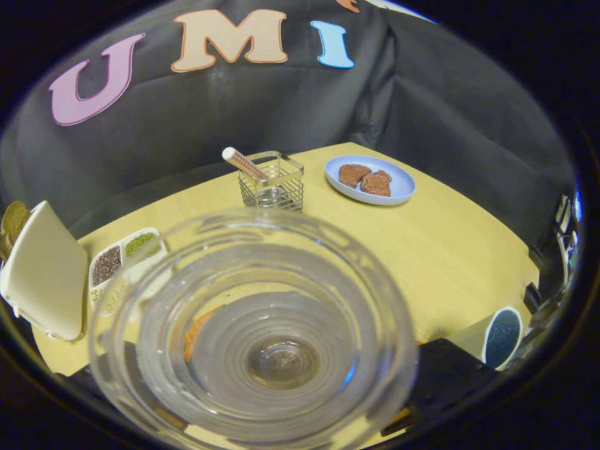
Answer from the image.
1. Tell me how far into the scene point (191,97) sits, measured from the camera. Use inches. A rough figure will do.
about 14 in
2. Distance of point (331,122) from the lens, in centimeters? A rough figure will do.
about 65 cm
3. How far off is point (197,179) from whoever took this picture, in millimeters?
about 522 mm
